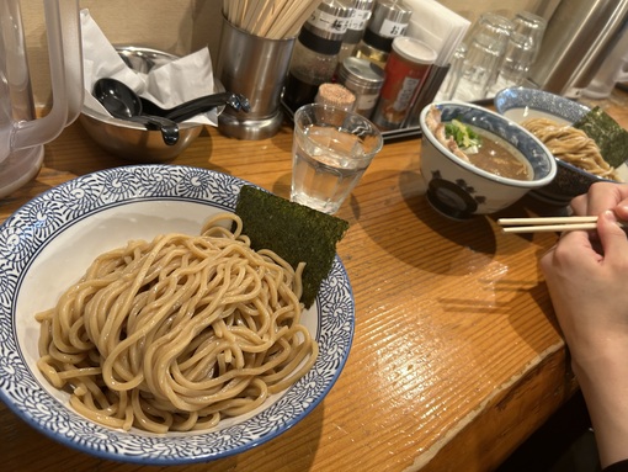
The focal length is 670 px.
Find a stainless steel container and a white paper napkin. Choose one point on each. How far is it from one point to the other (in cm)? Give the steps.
Stainless steel container: at (253, 81), depth ≈ 72.1 cm
White paper napkin: at (150, 83), depth ≈ 68.7 cm
Difference across the image ≈ 10.2 cm
Depth difference = 72.1 - 68.7 = 3.4 cm
Straight-line distance = √(difference across the image² + depth difference²) = √(10.2² + 3.4²) = 10.8 cm
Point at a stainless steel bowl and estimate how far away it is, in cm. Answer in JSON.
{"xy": [134, 132], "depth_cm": 60.7}
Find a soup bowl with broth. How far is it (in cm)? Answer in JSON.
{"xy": [484, 168], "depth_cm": 74.7}
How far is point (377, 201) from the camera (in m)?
0.747
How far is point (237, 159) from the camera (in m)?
0.725
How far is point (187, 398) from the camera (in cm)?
47.2
